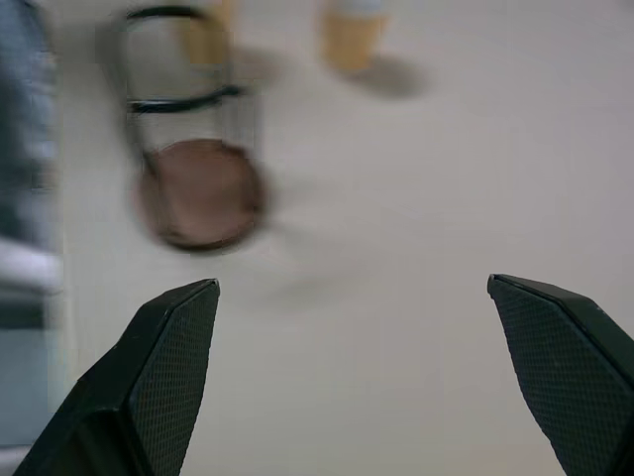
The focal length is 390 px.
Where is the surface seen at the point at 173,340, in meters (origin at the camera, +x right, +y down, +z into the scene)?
(-0.026, 0.019, 0.073)

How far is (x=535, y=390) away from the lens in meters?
0.083

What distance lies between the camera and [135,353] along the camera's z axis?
0.216 ft

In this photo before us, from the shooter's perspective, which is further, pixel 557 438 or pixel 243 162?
pixel 243 162

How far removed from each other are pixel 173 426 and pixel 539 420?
0.074 meters

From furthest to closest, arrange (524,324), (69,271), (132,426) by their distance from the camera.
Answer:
(69,271), (524,324), (132,426)

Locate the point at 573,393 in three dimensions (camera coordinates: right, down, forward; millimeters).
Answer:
(48, 28, 71)

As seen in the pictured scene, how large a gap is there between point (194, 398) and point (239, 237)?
0.201 m

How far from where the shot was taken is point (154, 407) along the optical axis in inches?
2.55

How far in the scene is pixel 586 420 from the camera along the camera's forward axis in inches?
2.68

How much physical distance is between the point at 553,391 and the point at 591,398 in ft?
0.037

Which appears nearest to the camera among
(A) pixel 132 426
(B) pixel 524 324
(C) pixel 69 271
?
(A) pixel 132 426

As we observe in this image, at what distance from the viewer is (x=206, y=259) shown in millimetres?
268

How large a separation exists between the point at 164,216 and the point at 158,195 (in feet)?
0.059

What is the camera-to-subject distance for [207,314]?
0.308ft

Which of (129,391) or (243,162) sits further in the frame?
(243,162)

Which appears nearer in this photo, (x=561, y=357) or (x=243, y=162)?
(x=561, y=357)

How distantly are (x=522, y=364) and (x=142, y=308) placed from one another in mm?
84

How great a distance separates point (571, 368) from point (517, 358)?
0.066 ft

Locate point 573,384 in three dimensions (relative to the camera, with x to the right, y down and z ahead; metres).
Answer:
(0.048, 0.026, 0.071)

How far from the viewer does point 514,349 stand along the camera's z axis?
3.66 inches

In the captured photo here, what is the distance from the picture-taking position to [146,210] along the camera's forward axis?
0.277 m

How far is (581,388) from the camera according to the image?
0.069m
